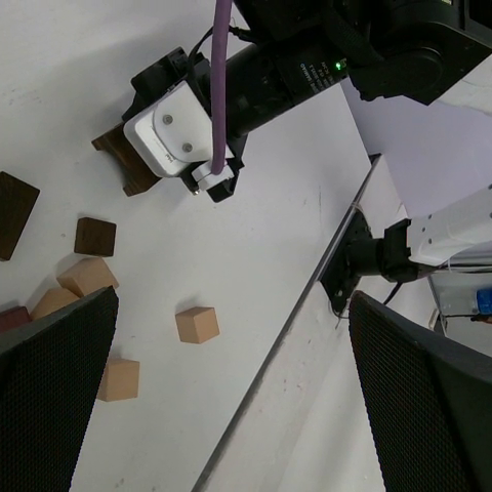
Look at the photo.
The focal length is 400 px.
- If a finger tracing straight across the picture must touch the small reddish-dark cube at (12, 318) before the tan cube at (197, 323), does it start from the left or right?
- left
- Pulling a string tight with the small reddish-dark cube at (12, 318) as the anchor and the tan cube at (197, 323) as the far end, which way does it stretch in the image, right or left?
- right
